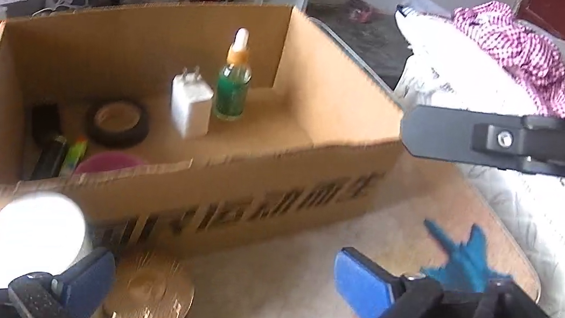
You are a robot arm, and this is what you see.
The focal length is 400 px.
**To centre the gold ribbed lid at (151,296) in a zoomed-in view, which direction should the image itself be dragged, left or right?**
right

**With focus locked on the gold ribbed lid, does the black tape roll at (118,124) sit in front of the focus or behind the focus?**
behind the focus

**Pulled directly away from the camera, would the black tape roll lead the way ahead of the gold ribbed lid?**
yes

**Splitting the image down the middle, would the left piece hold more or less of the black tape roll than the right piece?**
more

